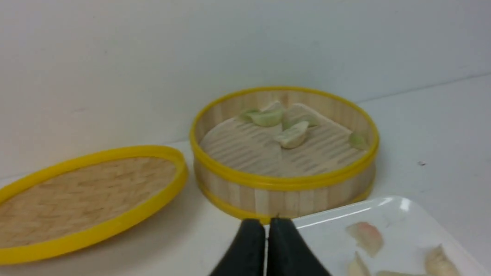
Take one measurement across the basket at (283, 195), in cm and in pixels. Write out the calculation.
Physical span ~ 23.4 cm
Edges: (194, 157), (379, 146)
Span in pixels = sqrt((379 - 194)**2 + (157 - 146)**2) = 185 px
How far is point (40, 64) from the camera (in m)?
0.538
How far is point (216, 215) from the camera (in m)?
0.522
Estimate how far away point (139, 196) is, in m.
0.477
